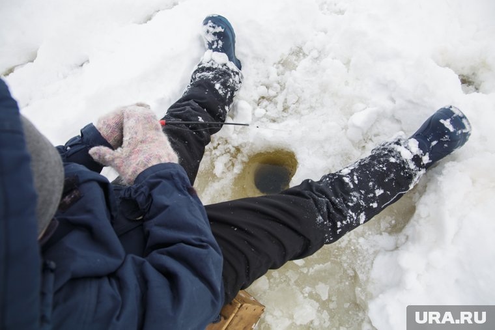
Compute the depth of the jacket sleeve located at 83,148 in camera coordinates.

0.79 metres.

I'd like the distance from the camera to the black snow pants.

0.81 metres.

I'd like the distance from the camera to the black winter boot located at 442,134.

0.91 metres.

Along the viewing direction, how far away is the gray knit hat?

0.45 metres.

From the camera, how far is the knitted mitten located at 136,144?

0.75 metres.

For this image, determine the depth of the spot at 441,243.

0.87 metres.

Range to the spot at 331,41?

1.17 metres.

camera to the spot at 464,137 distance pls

0.93 metres.

